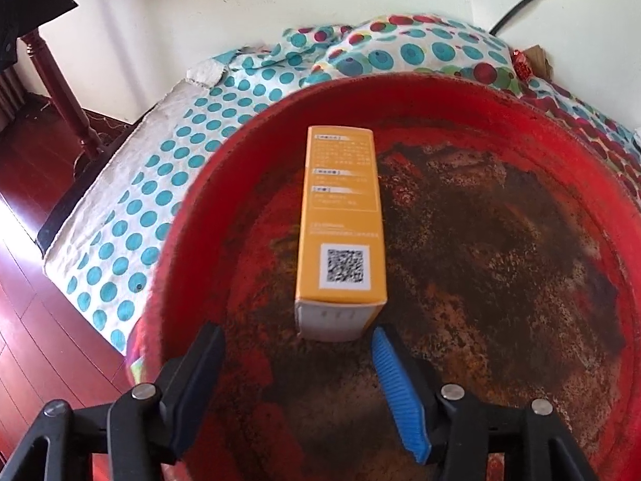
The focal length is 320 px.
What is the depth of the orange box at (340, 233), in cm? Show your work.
True size ≈ 3.1 cm
Opposite edges: (299, 232), (383, 236)
Size in pixels = √((383 − 299)² + (236 − 232)²) = 84 px
Distance from the camera = focal length × true size / size in pixels = 320 × 3.1 / 84 = 11.8 cm
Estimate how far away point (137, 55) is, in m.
0.70
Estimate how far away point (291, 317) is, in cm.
15.5
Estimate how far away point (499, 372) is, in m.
0.13
